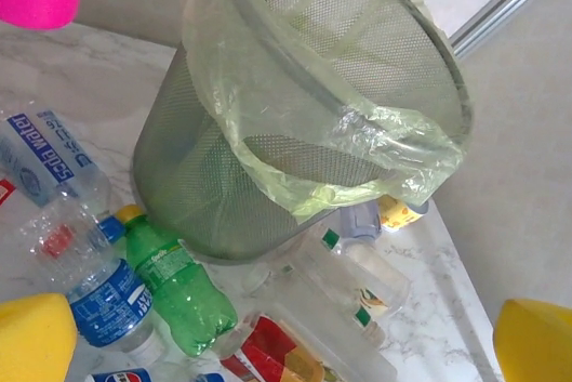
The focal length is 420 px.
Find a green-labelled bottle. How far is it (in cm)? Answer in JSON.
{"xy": [198, 313], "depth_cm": 38.6}
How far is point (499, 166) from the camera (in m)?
0.80
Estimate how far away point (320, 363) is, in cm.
44.6
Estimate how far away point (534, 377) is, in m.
0.08
